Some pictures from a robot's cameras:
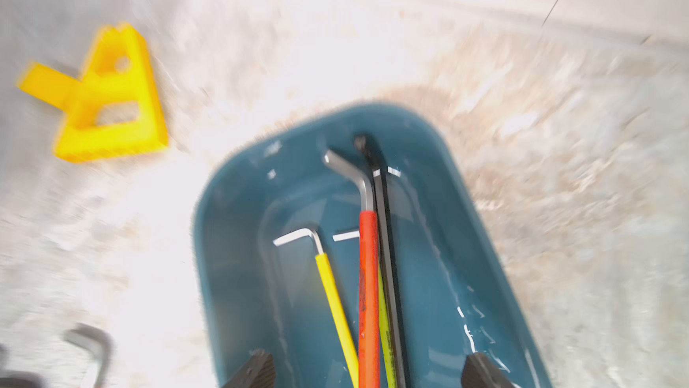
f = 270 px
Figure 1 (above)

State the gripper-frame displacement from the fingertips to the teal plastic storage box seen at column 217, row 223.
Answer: Left by 4.0 inches; up by 0.0 inches; forward by 3.5 inches.
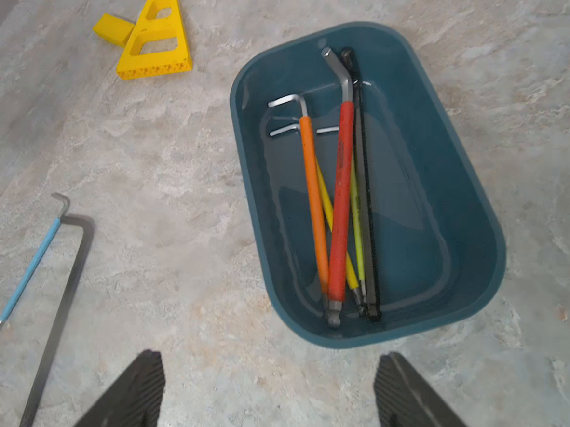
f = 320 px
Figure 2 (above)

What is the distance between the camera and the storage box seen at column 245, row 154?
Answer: 10.9 inches.
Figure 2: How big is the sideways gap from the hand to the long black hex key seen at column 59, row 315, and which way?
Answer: Left by 8.5 inches.
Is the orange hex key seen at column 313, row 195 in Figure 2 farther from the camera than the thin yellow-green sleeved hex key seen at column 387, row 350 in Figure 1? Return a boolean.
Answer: True
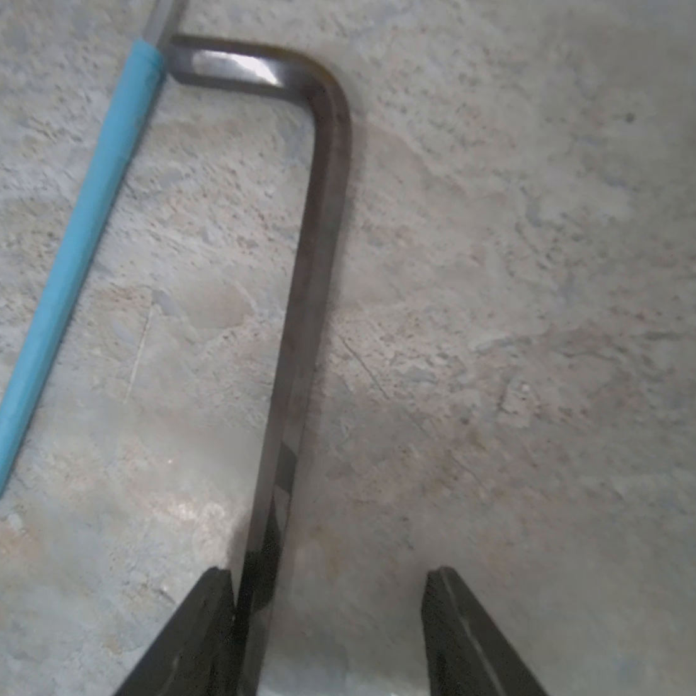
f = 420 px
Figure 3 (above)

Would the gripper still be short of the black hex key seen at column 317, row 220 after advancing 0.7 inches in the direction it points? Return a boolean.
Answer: True
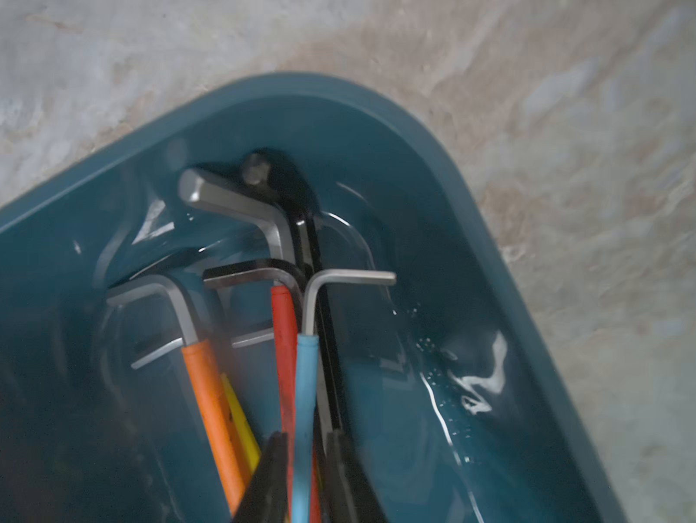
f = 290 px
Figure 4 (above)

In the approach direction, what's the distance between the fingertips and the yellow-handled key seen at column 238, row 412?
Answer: 1.3 inches.
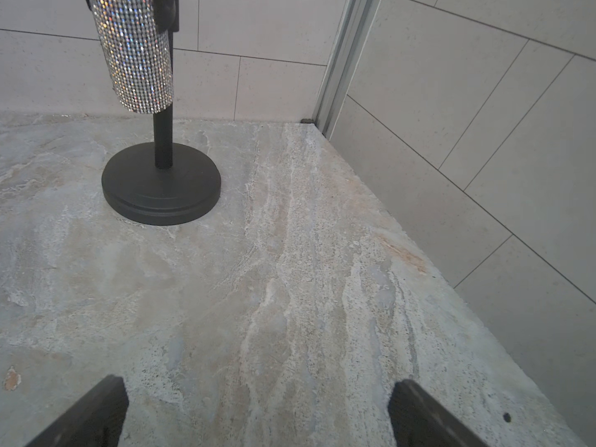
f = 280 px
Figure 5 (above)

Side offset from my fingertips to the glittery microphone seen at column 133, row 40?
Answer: Left by 3.1 inches.
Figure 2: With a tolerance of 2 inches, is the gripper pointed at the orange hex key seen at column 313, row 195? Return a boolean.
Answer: False
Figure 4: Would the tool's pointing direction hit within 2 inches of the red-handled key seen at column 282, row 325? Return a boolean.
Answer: True
